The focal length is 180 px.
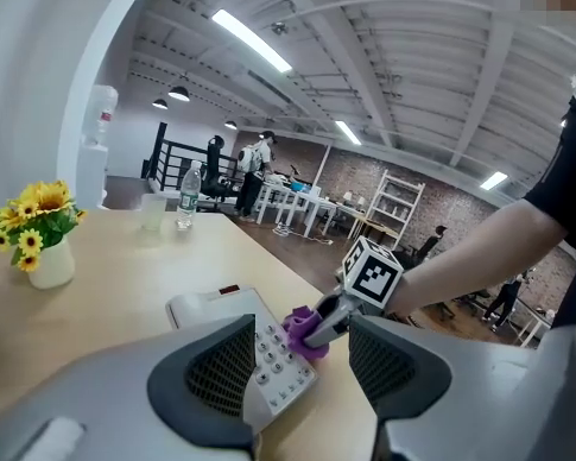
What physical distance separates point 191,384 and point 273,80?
14.015 feet

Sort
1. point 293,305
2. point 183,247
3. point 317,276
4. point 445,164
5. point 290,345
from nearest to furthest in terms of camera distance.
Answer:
1. point 290,345
2. point 293,305
3. point 183,247
4. point 317,276
5. point 445,164

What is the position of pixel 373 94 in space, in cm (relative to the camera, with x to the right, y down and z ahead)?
(135.4, -222.5, 232.6)

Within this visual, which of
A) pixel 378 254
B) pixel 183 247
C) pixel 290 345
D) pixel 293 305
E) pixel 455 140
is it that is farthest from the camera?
pixel 455 140

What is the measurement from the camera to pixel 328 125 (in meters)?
4.550

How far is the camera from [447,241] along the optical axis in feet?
11.551

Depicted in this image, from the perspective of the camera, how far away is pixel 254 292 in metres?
0.323

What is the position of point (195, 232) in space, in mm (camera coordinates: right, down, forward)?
(-323, 5, 591)

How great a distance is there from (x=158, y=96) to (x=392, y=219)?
731.2 centimetres

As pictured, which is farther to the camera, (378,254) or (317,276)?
(317,276)

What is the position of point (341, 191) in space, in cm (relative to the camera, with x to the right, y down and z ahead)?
(153.0, -112.2, 496.3)

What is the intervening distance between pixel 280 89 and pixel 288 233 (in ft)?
9.966

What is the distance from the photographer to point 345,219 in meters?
4.854

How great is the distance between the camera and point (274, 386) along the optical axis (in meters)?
0.197

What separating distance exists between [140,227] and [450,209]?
5.419 m

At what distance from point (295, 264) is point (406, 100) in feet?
10.986

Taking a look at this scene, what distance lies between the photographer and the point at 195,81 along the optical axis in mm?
3787

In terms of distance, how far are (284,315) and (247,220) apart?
9.920 feet

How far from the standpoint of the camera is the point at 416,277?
0.765 feet

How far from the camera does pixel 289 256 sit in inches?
101.25

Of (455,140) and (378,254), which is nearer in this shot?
(378,254)

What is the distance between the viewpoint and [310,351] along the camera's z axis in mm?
256

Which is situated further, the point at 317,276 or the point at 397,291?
the point at 317,276
